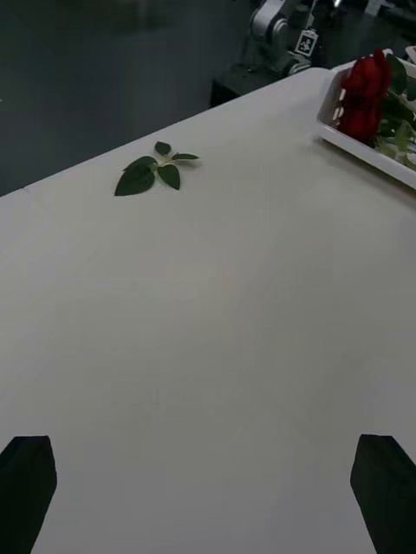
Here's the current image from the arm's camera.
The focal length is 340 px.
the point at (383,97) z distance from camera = 60.5 cm
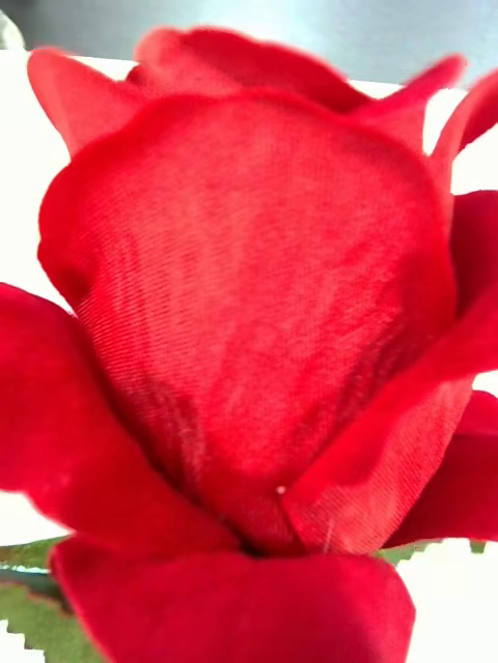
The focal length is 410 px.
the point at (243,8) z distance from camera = 30.3 cm
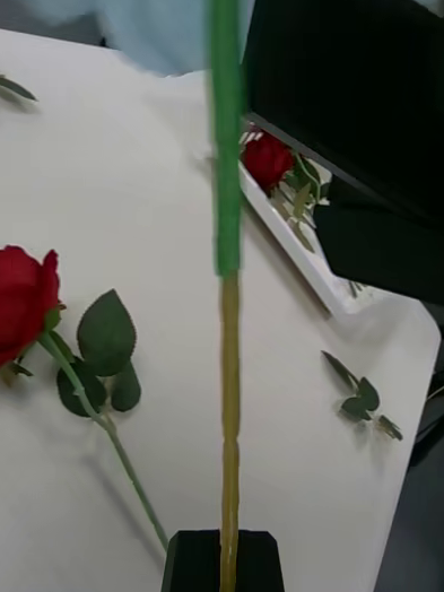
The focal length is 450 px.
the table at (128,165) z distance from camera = 54.1 cm
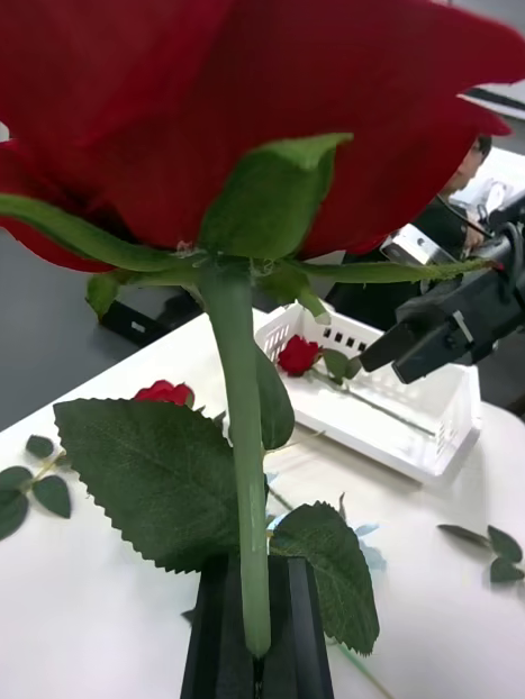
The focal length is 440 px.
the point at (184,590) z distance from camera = 41.8 cm
